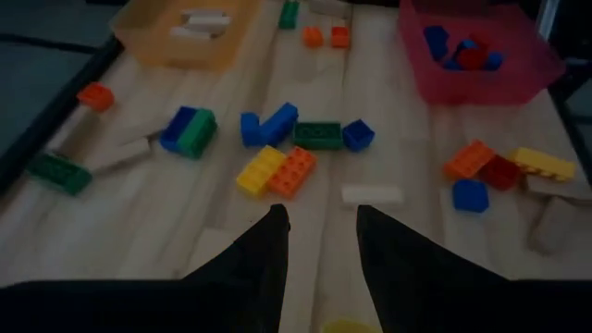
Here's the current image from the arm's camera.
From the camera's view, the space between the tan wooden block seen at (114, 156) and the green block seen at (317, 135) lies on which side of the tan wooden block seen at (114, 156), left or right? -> right
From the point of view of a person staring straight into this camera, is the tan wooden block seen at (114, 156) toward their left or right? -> right
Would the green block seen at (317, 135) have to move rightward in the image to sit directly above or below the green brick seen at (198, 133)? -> no
